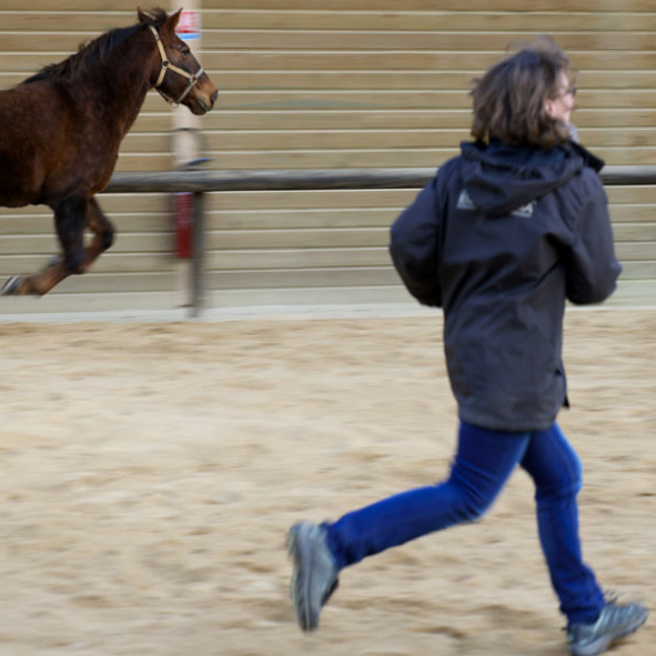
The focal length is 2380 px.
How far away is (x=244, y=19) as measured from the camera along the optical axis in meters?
17.9

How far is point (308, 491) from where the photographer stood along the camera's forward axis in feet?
29.4

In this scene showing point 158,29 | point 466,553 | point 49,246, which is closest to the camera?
point 466,553

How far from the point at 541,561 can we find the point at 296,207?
10.9 m

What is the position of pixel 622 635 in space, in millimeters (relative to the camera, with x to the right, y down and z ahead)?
(766, 800, 6191)

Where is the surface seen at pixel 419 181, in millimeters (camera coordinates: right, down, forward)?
(614, -988, 16048)

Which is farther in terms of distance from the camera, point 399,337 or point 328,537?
point 399,337

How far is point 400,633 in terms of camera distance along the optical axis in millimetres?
6499

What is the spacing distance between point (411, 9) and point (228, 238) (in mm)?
2294

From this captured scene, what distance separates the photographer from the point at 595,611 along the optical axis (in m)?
6.08

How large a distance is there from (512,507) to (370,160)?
1028 cm

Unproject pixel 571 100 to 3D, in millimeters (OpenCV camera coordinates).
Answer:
(579, -542, 5669)

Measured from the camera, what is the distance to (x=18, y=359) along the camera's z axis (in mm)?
13225

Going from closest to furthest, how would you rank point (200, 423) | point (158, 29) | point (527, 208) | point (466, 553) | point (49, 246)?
point (527, 208)
point (466, 553)
point (200, 423)
point (158, 29)
point (49, 246)

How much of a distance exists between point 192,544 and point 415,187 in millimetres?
8610

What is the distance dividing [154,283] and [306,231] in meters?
1.36

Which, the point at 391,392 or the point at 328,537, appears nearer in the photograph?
the point at 328,537

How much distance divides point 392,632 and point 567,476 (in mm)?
817

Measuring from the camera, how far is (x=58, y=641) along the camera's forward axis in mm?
6448

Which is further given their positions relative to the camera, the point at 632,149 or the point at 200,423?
the point at 632,149

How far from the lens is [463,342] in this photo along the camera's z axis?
578cm

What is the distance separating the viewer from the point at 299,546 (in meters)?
5.97

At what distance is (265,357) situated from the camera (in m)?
13.4
